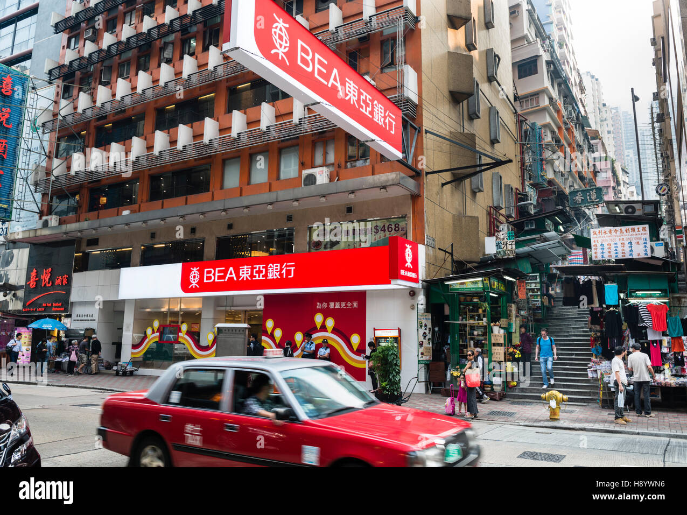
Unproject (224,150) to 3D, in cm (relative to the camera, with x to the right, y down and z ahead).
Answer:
(-539, -482, 2242)

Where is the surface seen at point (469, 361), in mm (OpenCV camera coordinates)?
(3343, 2767, 13160)

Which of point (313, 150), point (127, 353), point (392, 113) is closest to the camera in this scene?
point (392, 113)

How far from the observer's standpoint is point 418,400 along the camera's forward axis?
16.2m

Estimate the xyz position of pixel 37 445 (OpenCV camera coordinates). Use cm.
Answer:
(-532, 327, 863)

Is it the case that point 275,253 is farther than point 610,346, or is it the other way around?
point 275,253

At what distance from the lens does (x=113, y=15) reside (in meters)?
29.3

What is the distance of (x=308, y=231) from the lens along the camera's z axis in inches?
822

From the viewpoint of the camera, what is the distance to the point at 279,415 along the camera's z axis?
519cm

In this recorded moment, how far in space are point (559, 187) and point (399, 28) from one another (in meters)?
27.6

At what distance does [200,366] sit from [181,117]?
2191 cm

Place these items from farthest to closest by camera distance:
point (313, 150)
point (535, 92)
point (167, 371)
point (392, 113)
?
point (535, 92)
point (313, 150)
point (392, 113)
point (167, 371)

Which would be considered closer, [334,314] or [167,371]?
[167,371]

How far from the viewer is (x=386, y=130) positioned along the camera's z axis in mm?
12097

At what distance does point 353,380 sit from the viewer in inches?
260

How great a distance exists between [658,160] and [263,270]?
4704 centimetres

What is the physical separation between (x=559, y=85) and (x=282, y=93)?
40103 millimetres

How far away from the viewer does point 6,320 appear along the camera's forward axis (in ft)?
95.8

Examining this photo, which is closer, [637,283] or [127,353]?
[637,283]

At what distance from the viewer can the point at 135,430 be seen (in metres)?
6.15

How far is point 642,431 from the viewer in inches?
431

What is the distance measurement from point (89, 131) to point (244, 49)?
83.1 ft

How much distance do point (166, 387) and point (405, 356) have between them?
12.8m
